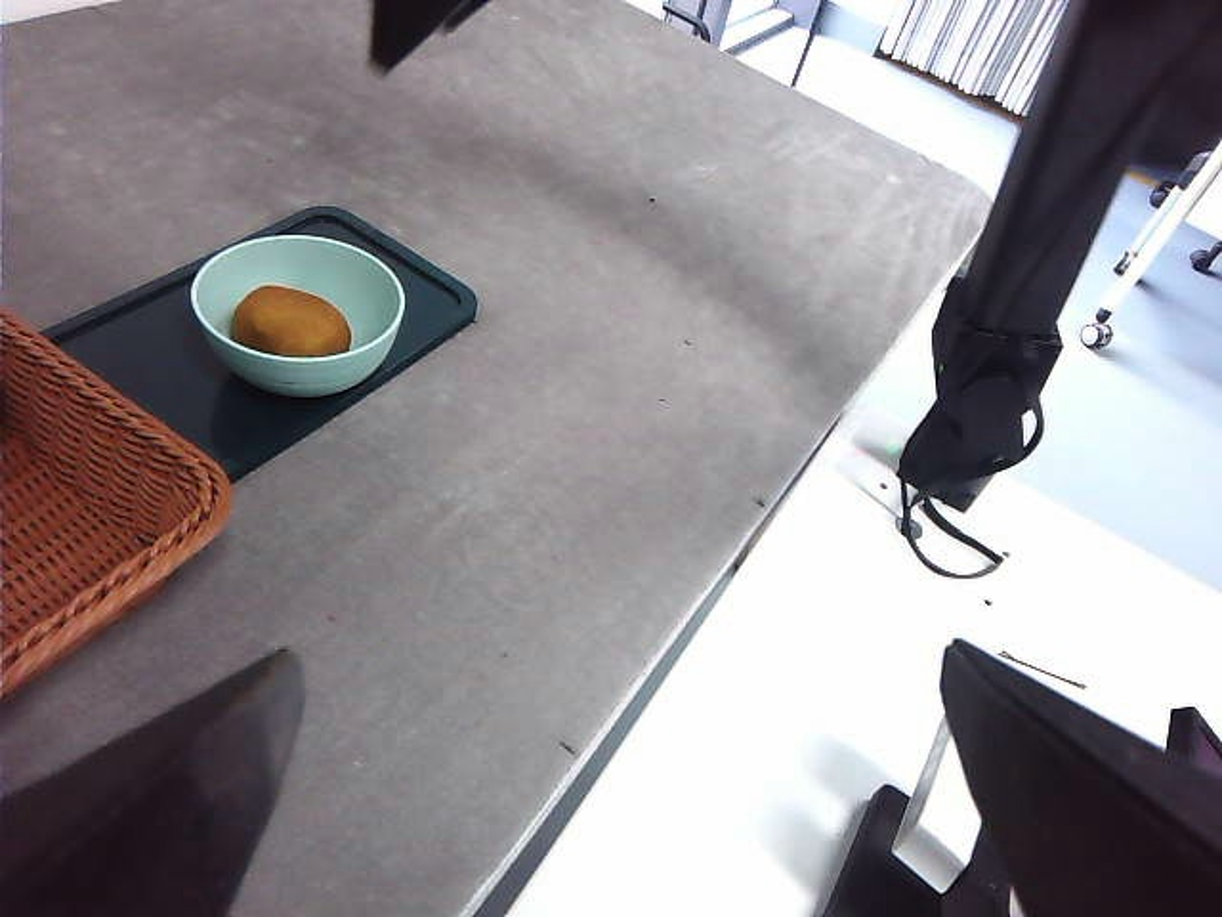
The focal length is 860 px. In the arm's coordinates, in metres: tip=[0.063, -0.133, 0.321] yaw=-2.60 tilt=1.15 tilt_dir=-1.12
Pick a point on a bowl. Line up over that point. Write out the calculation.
Bowl: pixel (308, 373)
Going straight down, the gripper lands: below the image
Offset right in the image ≈ -0.142 m
Offset up in the image ≈ 0.328 m
Image right, in the arm's axes = (cos(yaw), sin(yaw)) = (cos(-2.60), sin(-2.60)) = (-0.857, -0.516)
Image up, in the arm's axes = (-sin(yaw), cos(yaw)) = (0.516, -0.857)
Move = offset right · image right + offset up · image up = -0.142 · (-0.857, -0.516) + 0.328 · (0.516, -0.857) = (0.291, -0.208) m
Target = tip + move = (0.063, -0.133) + (0.291, -0.208) = (0.354, -0.341) m
Distance to move = √(0.291² + (-0.208)²) = 0.358 m
Already lined up (within 0.02 m)? 0.358 ≥ 0.02, so no
